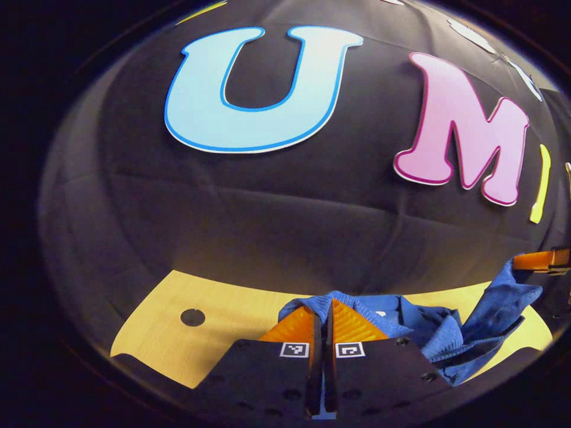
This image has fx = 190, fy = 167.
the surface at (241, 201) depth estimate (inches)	12
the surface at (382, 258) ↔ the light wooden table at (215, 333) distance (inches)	15
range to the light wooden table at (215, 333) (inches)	11
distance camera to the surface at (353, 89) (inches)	8
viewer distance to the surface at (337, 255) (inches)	13
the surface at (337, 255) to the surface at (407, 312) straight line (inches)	10
